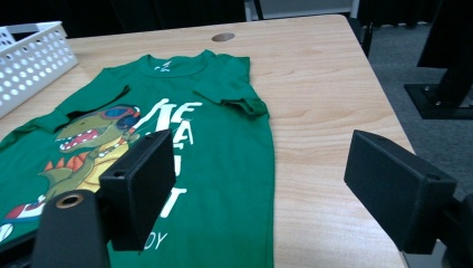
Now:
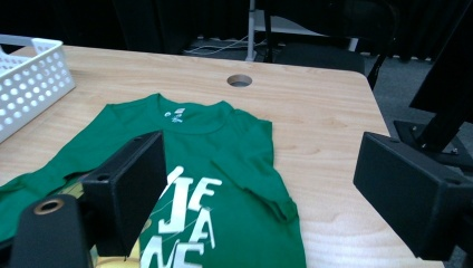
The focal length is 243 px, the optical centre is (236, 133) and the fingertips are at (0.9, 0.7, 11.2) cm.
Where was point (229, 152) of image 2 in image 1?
[209, 82]
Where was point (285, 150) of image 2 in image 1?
[261, 75]
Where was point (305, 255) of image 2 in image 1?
[272, 138]
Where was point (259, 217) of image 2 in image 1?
[233, 120]
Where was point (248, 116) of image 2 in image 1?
[227, 56]
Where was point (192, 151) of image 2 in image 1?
[177, 87]
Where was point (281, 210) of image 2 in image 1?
[248, 104]
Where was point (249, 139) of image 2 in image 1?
[227, 70]
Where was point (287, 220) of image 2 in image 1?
[254, 112]
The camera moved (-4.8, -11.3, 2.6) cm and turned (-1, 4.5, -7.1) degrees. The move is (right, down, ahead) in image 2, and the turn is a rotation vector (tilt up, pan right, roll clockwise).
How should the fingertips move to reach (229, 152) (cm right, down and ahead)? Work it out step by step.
In image 1: (209, 82)
Lens distortion: small
Without the rotation = (209, 82) rotated by (1, -4.5, 7.1) degrees = (196, 73)
Parallax in y = 73 - 152 = -79 px
Pixels from centre = 73 - 133 = -60 px
Depth = (focal length * move down - pixels from centre * move ahead) / parallax = (243 * (-11.3) - (-60) * 2.6) / (-79) = (-2745.9 - (-156)) / (-79) = -2589.9 / (-79) = 32.8 cm
Right of the camera ≈ -0.8 cm
Down from the camera ≈ 2.5 cm
Offset = (right, down, depth) - fingertips = (-0.8, 2.5, 32.8) - (0.9, 0.7, 11.2) = (-1.7, 1.8, 21.6) cm
If I closed now, would that point be between the fingertips? no
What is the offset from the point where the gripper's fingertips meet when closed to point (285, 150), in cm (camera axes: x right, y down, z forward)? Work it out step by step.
In image 1: (261, 75)
Lens distortion: small
Without the rotation = (261, 75) rotated by (1, -4.5, 7.1) degrees = (249, 73)
Parallax in y = 73 - 150 = -77 px
Pixels from centre = 73 - 133 = -60 px
Depth = (focal length * move down - pixels from centre * move ahead) / parallax = (243 * (-11.3) - (-60) * 2.6) / (-77) = (-2745.9 - (-156)) / (-77) = -2589.9 / (-77) = 33.6 cm
Right of the camera = (x - centre x) * depth / focal length = (285 - 236) * 33.6 / 243 = 6.8 cm
Down from the camera = (y - centre y) * depth / focal length = (150 - 133) * 33.6 / 243 = 2.4 cm
Offset = (right, down, depth) - fingertips = (6.8, 2.4, 33.6) - (0.9, 0.7, 11.2) = (5.9, 1.7, 22.4) cm
If I closed now, would that point be between the fingertips? no
